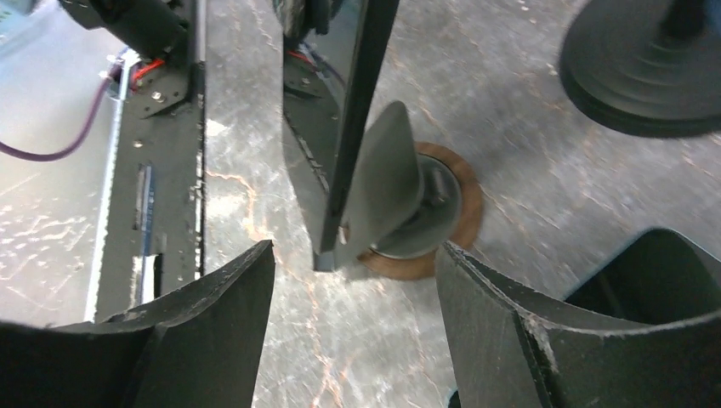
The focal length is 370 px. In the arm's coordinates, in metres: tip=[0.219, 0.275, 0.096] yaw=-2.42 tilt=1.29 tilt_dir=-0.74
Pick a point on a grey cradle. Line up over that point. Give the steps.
Grey cradle: at (387, 187)
Where the gripper would land: (407, 283)
Offset right in the picture ~ 0.006 m, ignoring height (the point only appears left of the landing spot because of the viewpoint)
Offset up in the picture ~ 0.039 m
Picture right, in the arm's axes = (cos(yaw), sin(yaw)) = (cos(-2.42), sin(-2.42)) = (-0.751, -0.661)
Picture up, in the arm's axes = (-sin(yaw), cos(yaw)) = (0.661, -0.751)
Move = offset right * picture right + offset up * picture up = 0.006 * (-0.751, -0.661) + 0.039 * (0.661, -0.751) = (0.021, -0.033) m
Target = tip + move = (0.219, 0.275) + (0.021, -0.033) = (0.240, 0.242) m
Distance to move = sqrt(0.021**2 + (-0.033)**2) = 0.039 m
Lined up to begin with (within 0.02 m)? 0.039 >= 0.02, so no
